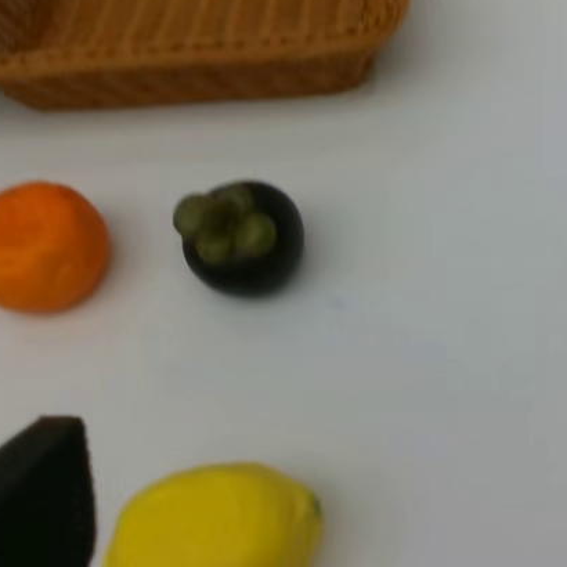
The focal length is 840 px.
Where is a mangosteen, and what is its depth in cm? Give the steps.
Location: (239, 228)
Opposite edges: (184, 256), (301, 224)
Size in pixels = √((301 − 184)² + (256 − 224)²) = 121 px
Real size ≈ 6.0 cm
Distance = focal length × real size ÷ size in pixels = 840 × 6.0 ÷ 121 = 41.7 cm
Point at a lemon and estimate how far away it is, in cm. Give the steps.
Location: (239, 515)
Opposite edges: (121, 515), (320, 515)
Size in pixels = 320 − 121 = 199 px
Real size ≈ 7.6 cm
Distance = focal length × real size ÷ size in pixels = 840 × 7.6 ÷ 199 = 32.1 cm
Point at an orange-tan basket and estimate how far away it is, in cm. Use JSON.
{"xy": [86, 6], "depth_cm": 62.8}
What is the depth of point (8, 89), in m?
0.520
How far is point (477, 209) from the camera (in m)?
0.456
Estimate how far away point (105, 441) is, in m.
0.400
